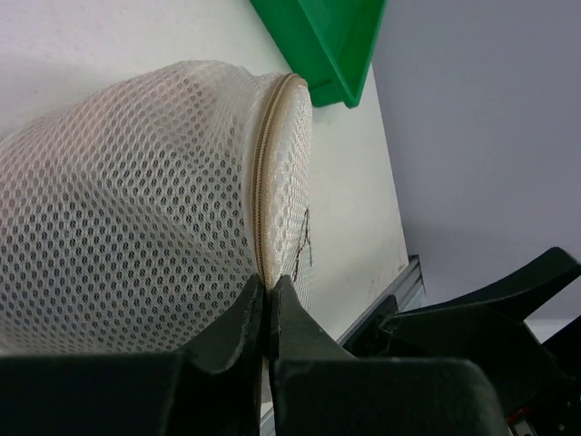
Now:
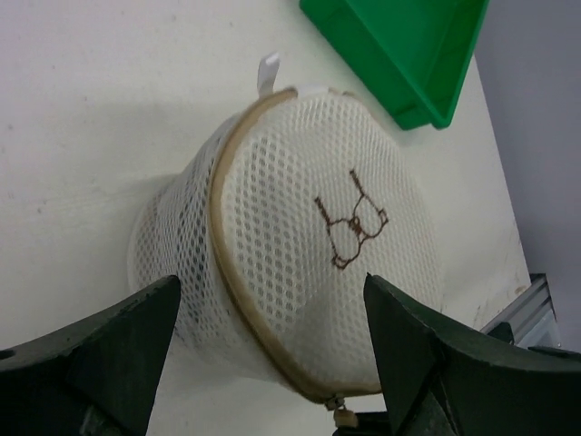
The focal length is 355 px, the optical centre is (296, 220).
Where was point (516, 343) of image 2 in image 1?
[399, 314]
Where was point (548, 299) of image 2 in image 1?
[420, 276]
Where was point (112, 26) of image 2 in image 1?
out of view
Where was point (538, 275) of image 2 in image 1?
[413, 256]
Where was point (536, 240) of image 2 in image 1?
[413, 225]
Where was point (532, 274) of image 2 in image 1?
[409, 255]
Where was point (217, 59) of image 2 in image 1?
out of view
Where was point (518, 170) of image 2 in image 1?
[401, 163]
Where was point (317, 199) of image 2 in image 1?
moved
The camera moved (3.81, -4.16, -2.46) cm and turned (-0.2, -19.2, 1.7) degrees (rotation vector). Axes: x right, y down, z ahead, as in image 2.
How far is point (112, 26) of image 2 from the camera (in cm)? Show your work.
In image 1: out of view, so can't triangulate
Depth by eye ≈ 28.2 cm
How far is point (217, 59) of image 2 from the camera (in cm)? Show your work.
In image 1: out of view, so can't triangulate
Depth by eye ≈ 33.5 cm
